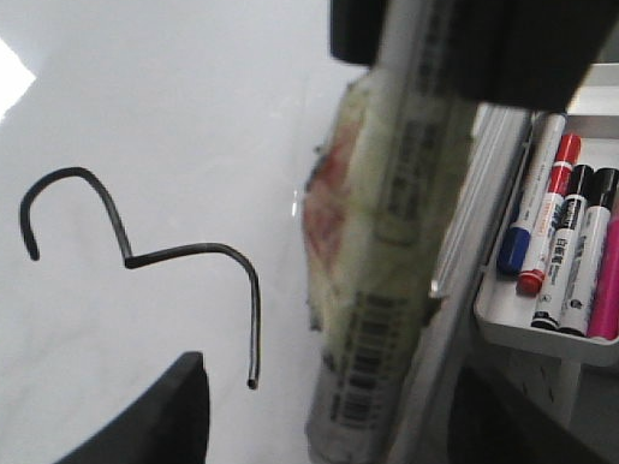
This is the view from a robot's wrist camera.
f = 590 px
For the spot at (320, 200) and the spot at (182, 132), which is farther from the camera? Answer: The spot at (182, 132)
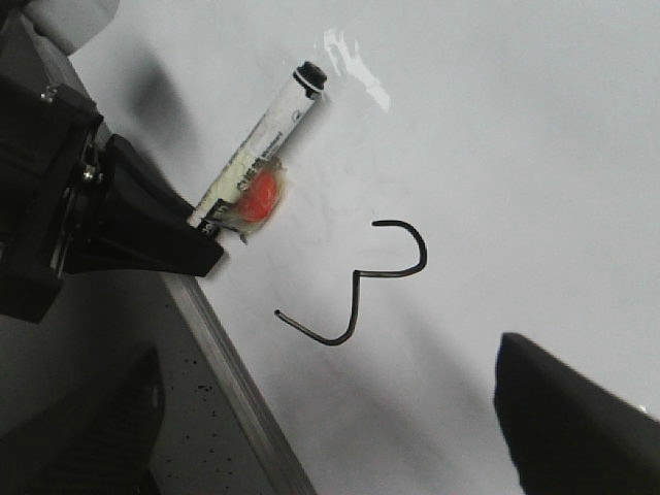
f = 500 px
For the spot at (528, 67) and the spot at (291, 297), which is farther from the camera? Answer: The spot at (291, 297)
